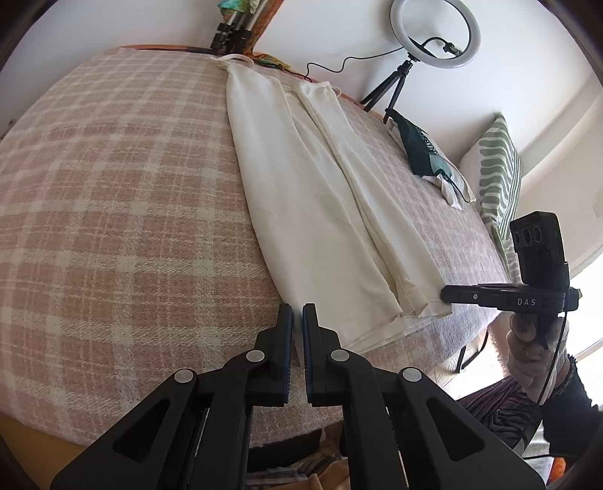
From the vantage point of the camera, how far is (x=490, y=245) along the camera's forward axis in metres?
0.550

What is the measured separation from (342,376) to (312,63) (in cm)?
62.5

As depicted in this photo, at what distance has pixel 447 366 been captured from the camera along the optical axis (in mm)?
745

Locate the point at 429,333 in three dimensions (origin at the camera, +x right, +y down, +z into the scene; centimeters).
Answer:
(13.1, 8.4, 19.2)

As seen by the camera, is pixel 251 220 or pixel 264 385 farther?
pixel 251 220

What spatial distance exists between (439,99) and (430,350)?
79.7cm

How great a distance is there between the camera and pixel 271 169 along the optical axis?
0.191 meters

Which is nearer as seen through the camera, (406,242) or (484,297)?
(484,297)

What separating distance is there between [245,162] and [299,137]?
90 mm

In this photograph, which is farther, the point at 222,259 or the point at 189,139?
the point at 189,139

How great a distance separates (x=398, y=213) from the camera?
0.838 ft

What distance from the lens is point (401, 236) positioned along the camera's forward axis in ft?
0.786

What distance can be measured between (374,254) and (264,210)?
0.108 m

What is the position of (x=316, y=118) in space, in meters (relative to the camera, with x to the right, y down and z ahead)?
(0.027, -0.184, 0.287)

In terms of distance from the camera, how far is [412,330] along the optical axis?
0.585ft

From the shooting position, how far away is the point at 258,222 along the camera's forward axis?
157 millimetres

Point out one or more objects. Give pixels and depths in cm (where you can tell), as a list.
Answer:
- pink plaid bed cover (114, 195): 11.7 cm
- long white garment (308, 195): 19.4 cm
- dark green folded cloth (421, 150): 41.3 cm
- tripod (400, 75): 42.3 cm
- striped pillow (497, 177)

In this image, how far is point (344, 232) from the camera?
0.622ft
